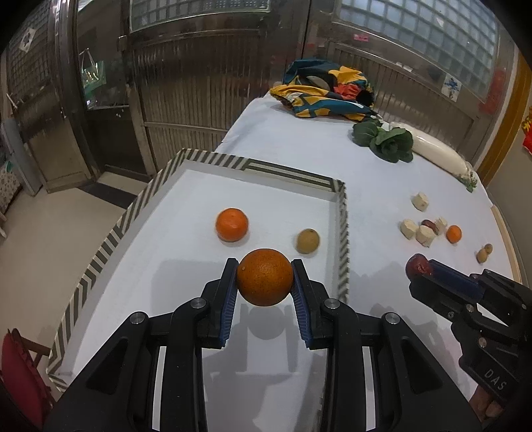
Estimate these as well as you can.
Which is the narrower of the two in the real world, the orange located at (265, 275) or the bundled colourful cloth located at (315, 87)? -> the orange
To be at the bundled colourful cloth located at (315, 87), must the orange located at (265, 275) go farther from the camera or closer to it? -> farther
To end up at the bundled colourful cloth located at (315, 87), should the striped tray located at (203, 162) be nudged left or right? -> right
Camera-relative depth: does the striped tray located at (203, 162) move closer or farther to get to the bundled colourful cloth located at (315, 87)? -> farther
Ignoring horizontal offset, is the striped tray located at (203, 162) down or up from the orange located at (265, 275) in the frame? -> up
Regarding the picture, is the orange located at (265, 275) down or up from the bundled colourful cloth located at (315, 87)? -> down
